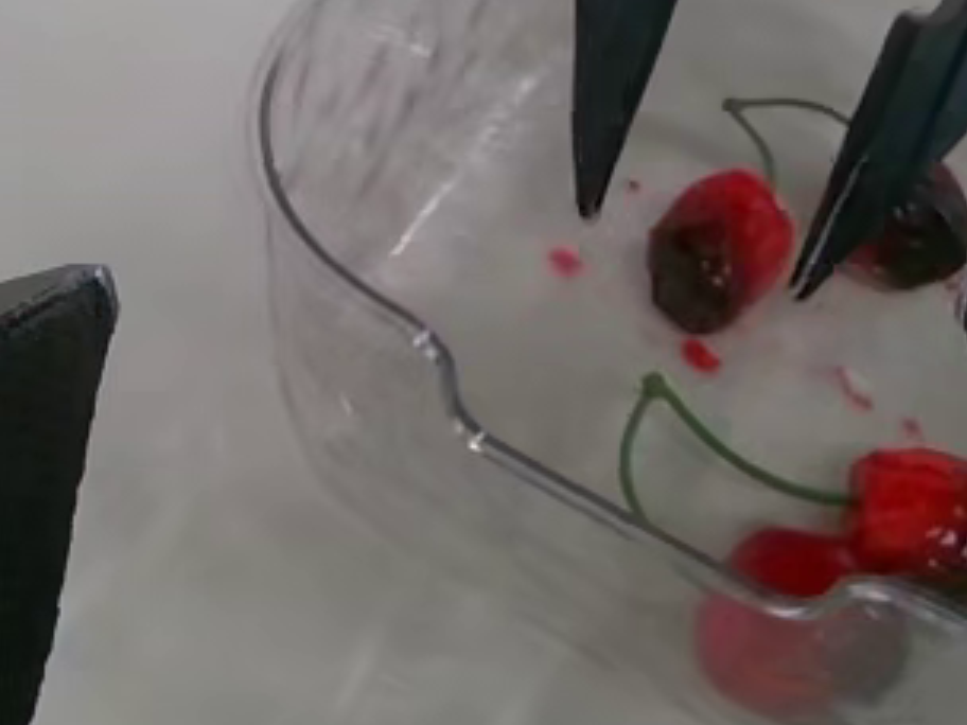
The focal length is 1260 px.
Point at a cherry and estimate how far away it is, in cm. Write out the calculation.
Position in the image: (720, 246)
Opposite edges: (655, 300), (776, 197)
Span in pixels = √((776 - 655)² + (300 - 197)²) = 159 px
Real span ≈ 3.0 cm
Distance = focal length × real span / span in pixels = 1260 × 3.0 / 159 = 23.8 cm
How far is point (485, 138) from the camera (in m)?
0.272
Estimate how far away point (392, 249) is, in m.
0.251
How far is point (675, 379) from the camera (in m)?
0.237
